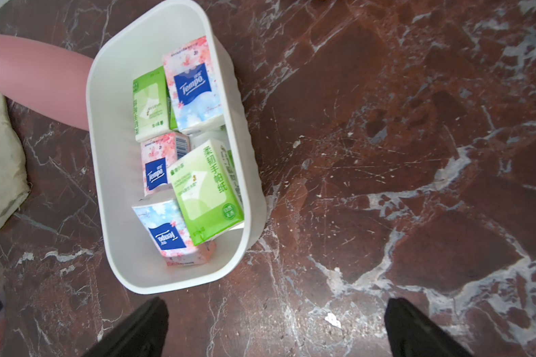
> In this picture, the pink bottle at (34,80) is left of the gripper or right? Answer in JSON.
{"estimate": "left"}
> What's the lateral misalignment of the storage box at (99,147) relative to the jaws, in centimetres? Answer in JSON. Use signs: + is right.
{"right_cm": -19.0}
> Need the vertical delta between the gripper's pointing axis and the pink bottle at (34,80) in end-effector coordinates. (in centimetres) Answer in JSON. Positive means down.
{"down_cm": -6.5}
